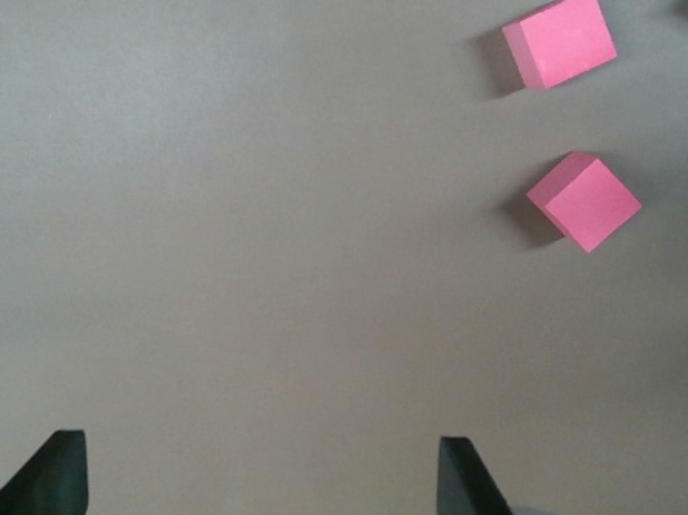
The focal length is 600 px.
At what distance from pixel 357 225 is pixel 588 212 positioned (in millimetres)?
208

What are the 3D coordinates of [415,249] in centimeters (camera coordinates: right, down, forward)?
(7.0, -0.9, 60.1)

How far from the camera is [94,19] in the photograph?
1.768ft

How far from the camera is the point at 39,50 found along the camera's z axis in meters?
0.55

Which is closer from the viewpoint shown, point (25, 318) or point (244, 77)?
point (244, 77)

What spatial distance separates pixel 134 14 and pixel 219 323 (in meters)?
0.32

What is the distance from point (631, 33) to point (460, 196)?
0.678 ft

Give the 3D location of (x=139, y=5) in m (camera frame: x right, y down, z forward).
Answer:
(-0.190, -0.235, 0.536)

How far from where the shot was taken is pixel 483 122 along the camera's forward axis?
56.6 cm

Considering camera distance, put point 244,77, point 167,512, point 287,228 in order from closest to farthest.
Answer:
point 244,77 < point 287,228 < point 167,512

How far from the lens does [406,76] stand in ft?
1.82

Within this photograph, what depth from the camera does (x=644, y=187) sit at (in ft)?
1.91

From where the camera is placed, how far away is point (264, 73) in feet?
1.82

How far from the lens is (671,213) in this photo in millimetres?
590

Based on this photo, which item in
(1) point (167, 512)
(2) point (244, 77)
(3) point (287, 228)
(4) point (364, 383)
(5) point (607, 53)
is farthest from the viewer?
(1) point (167, 512)

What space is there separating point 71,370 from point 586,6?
61.1 cm

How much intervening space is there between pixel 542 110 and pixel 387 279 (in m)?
0.22

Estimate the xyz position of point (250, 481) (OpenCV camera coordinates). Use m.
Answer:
(-0.106, 0.254, 0.677)

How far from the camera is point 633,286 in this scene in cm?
61.1

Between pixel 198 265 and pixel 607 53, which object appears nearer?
pixel 607 53

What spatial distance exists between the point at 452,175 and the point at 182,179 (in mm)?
263

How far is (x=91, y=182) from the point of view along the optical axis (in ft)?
1.91
